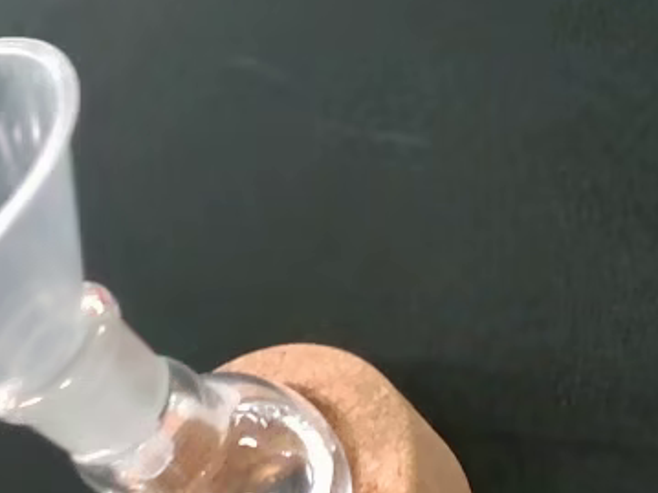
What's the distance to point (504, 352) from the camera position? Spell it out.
Twenty-six centimetres
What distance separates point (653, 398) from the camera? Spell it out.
Twenty-three centimetres
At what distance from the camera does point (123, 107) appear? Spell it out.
Forty-three centimetres
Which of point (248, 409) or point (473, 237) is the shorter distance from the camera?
Point (248, 409)
